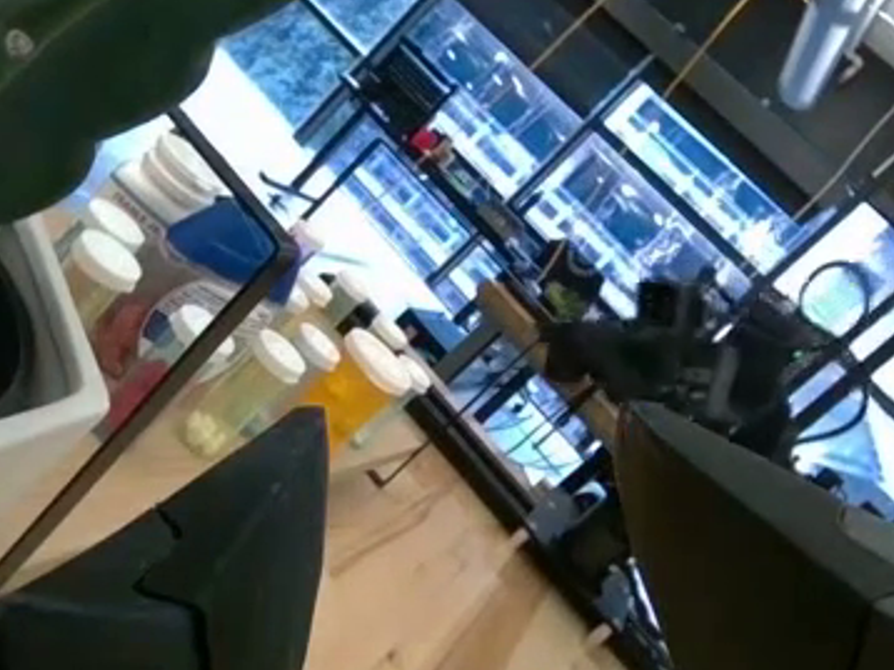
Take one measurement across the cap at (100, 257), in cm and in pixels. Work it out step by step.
True size ≈ 2.6 cm
Edge pixels: (75, 240), (137, 282)
Size in the image = √((137 − 75)² + (282 − 240)²) = 75 px
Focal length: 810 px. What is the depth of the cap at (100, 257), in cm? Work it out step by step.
Depth = focal length × true size / size in the image = 810 × 2.6 / 75 = 28.1 cm
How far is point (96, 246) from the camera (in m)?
0.293
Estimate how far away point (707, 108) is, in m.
4.429
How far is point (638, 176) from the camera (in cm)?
441.3
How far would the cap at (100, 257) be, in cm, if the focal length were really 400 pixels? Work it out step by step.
Depth = focal length × true size / size in the image = 400 × 2.6 / 75 = 13.9 cm
